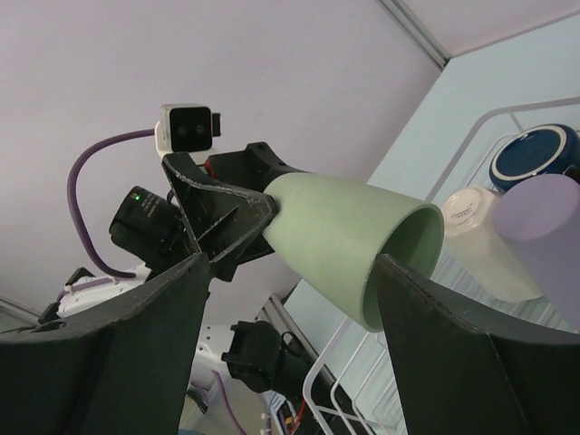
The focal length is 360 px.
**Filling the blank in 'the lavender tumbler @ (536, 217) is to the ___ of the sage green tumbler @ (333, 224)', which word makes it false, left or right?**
left

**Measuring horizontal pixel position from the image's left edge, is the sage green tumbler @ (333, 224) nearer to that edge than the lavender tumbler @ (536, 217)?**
yes

